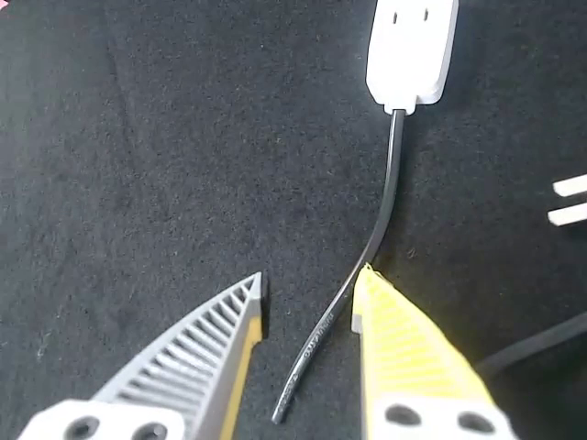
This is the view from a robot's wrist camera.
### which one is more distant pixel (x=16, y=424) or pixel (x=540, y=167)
pixel (x=16, y=424)

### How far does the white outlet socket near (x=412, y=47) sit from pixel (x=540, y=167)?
6.6 cm

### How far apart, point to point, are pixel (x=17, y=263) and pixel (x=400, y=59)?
24.2 cm

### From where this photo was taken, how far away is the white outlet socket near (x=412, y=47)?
16.5 cm

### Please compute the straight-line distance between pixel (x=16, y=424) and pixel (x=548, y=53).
30.3 cm

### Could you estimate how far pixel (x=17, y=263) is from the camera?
25.3 cm

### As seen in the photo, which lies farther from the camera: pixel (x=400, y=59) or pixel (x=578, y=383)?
pixel (x=400, y=59)

